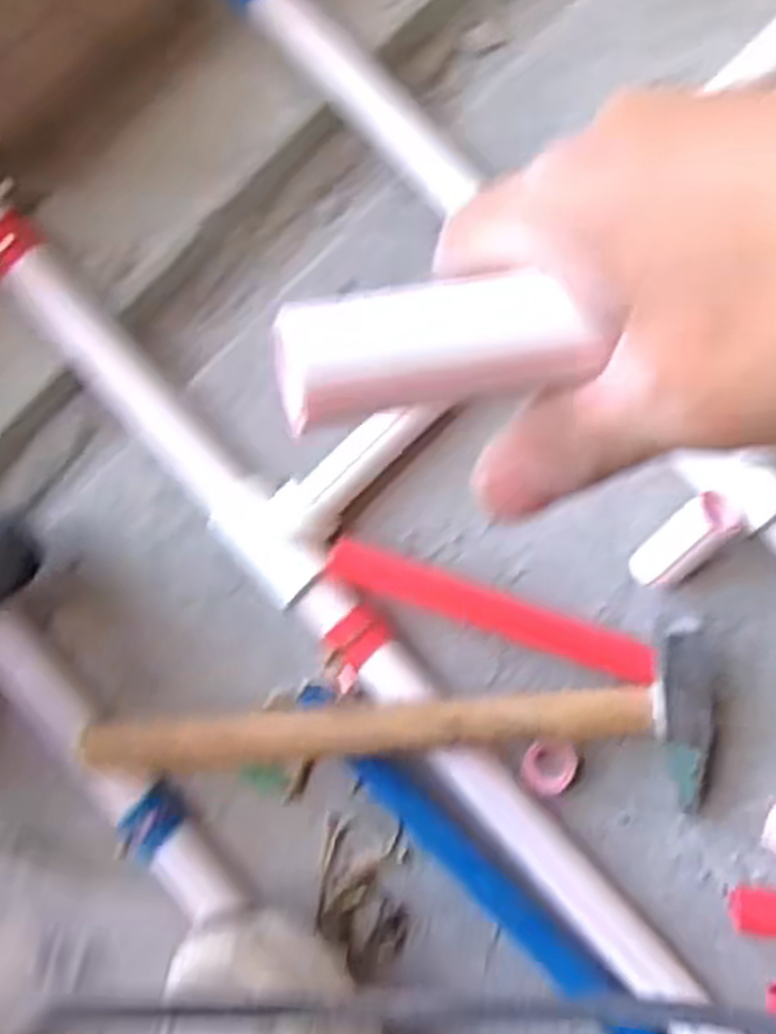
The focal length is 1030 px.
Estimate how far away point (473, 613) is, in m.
0.542
